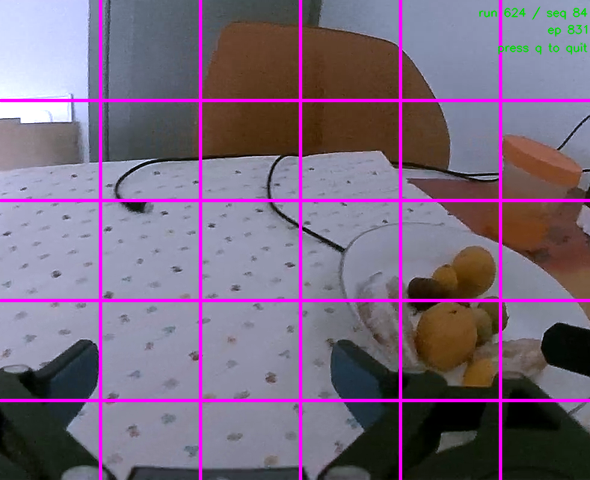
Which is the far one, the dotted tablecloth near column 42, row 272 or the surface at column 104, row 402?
In terms of distance to the camera, between the dotted tablecloth near column 42, row 272 and the surface at column 104, row 402 the larger belongs to the dotted tablecloth near column 42, row 272.

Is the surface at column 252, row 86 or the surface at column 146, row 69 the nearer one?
Between the surface at column 146, row 69 and the surface at column 252, row 86, the nearer to the camera turns out to be the surface at column 252, row 86.

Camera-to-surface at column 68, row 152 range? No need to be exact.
In camera coordinates, the surface at column 68, row 152 has a depth of 144 cm.

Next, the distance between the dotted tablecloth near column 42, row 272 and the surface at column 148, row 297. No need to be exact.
The surface at column 148, row 297 lies at a distance from the dotted tablecloth near column 42, row 272 of about 8 cm.

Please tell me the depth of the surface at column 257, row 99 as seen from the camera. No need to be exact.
In camera coordinates, the surface at column 257, row 99 has a depth of 67 cm.

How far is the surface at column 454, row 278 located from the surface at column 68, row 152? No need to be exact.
The distance from the surface at column 454, row 278 to the surface at column 68, row 152 is 149 cm.

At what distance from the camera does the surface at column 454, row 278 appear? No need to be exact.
The distance from the camera to the surface at column 454, row 278 is 33 cm.

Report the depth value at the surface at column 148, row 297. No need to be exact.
The surface at column 148, row 297 lies at roughly 29 cm from the camera.

